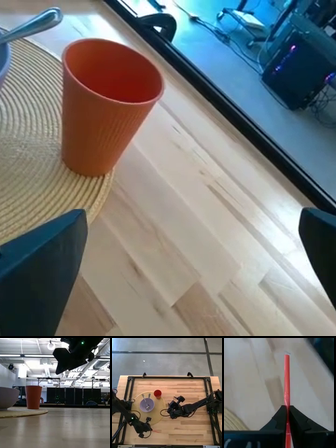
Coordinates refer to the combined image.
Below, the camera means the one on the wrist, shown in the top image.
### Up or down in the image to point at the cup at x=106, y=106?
up

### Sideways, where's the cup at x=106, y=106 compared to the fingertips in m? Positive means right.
-0.055

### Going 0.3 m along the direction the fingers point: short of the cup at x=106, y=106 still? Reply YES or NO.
NO

